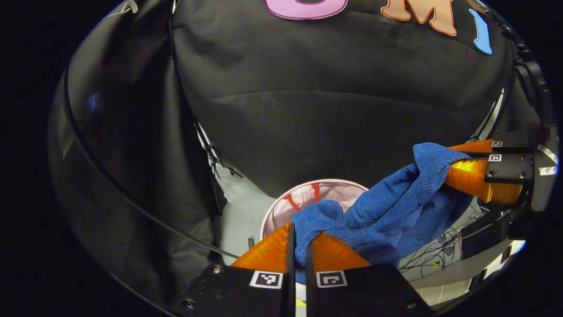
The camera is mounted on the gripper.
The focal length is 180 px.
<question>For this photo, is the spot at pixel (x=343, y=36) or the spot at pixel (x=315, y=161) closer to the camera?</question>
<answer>The spot at pixel (x=343, y=36)</answer>
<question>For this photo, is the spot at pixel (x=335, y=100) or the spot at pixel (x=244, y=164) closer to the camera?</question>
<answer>The spot at pixel (x=335, y=100)</answer>
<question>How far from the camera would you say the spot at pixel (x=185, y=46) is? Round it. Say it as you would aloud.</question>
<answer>Seventeen inches</answer>
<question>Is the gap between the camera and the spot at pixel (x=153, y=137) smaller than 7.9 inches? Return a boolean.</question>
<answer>False</answer>
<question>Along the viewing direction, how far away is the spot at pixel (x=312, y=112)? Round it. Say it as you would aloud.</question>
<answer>Twenty-one inches</answer>
